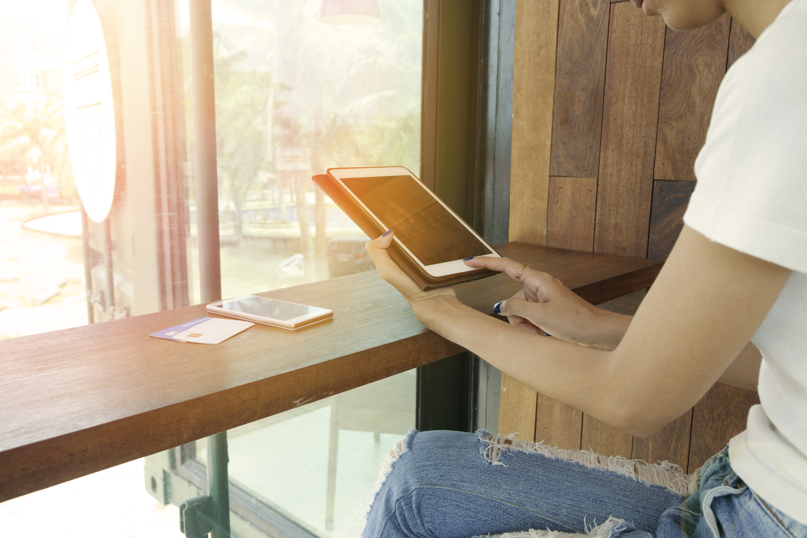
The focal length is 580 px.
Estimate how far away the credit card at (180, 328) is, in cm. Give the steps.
Opposite edges: (155, 337), (213, 318)
Actual span across the view: about 7.7 cm
Span in pixels = sqrt((213 - 155)^2 + (337 - 318)^2) = 61 px
Distance from the camera = focal length * actual span / span in pixels = 580 * 7.7 / 61 = 73.2 cm
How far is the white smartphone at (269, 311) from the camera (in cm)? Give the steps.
Opposite edges: (206, 305), (332, 315)
Actual span across the view: about 17.6 cm
Span in pixels = sqrt((332 - 206)^2 + (315 - 305)^2) = 126 px
Distance from the camera = focal length * actual span / span in pixels = 580 * 17.6 / 126 = 81.0 cm
